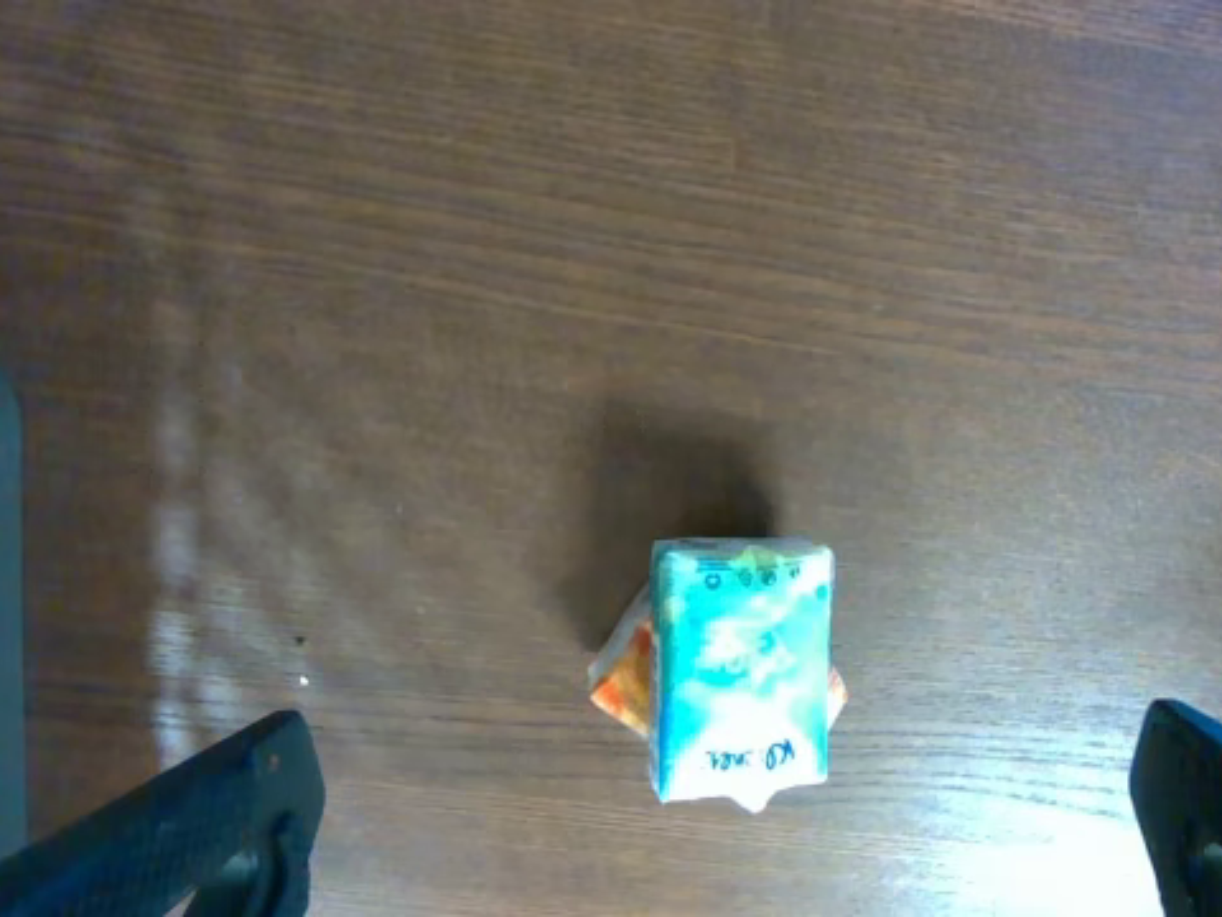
depth from camera for the teal packet seen at (x=739, y=587)
=> Estimated at 23.8 centimeters.
What is the longest dimension of the teal packet seen at (x=739, y=587)?
=> Roughly 8.2 centimeters.
need width of the teal packet seen at (x=739, y=587)
=> Approximately 5.3 centimeters.
